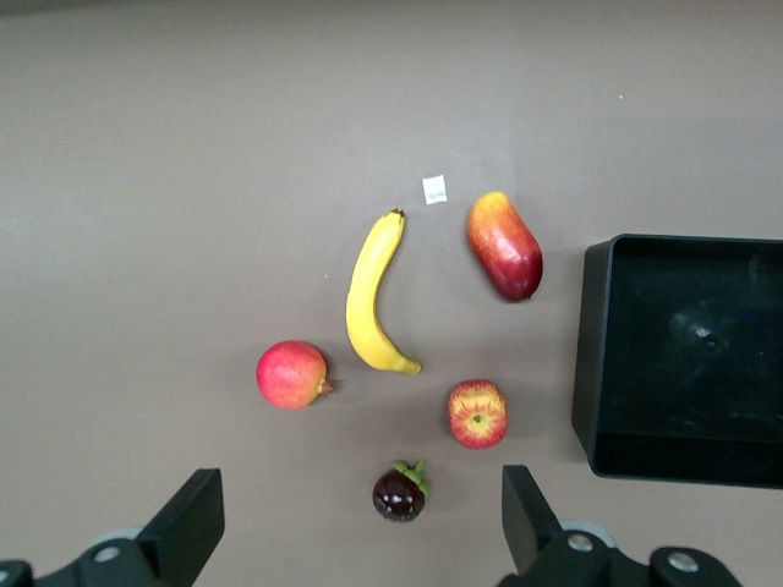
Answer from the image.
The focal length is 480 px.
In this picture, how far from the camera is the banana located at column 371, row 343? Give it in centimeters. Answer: 53 cm
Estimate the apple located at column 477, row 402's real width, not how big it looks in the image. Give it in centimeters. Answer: 6 cm
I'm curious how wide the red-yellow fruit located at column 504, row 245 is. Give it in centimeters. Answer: 6 cm
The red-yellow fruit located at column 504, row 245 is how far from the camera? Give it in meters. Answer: 0.49 m
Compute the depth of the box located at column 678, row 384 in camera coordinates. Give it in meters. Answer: 0.55 m
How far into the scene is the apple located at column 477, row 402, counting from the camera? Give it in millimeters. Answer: 504 mm
